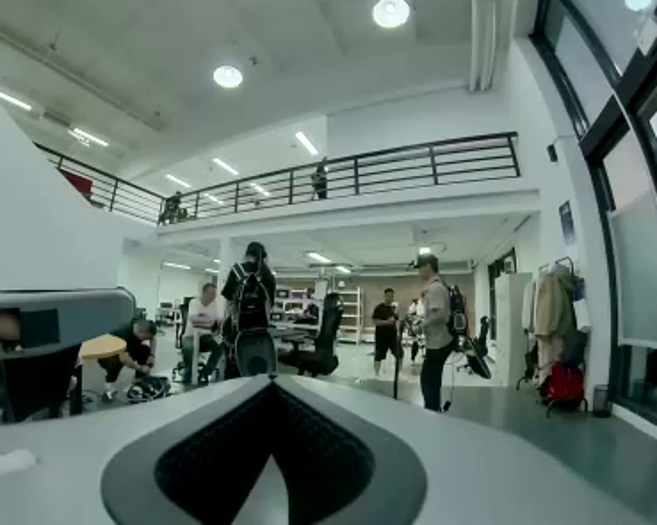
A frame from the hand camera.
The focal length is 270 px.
Input: quick q: the railed balcony at (x=387, y=169) under 5.7 metres from the cam? Write 1 for yes and 0 for no.
Output: 1
Input: For my depth test, please say which of point (x=440, y=104) and point (x=145, y=392) is the farther object.
Output: point (x=440, y=104)
Input: So how far away from us is point (x=95, y=25) in this picture? Give it in meters. No need to be exact. Just the number.
Output: 2.8
Input: Give an estimate of the distance between the railed balcony at (x=387, y=169) and point (x=98, y=89). Give it in meters. No need to be exact. Just the number.
Output: 6.7
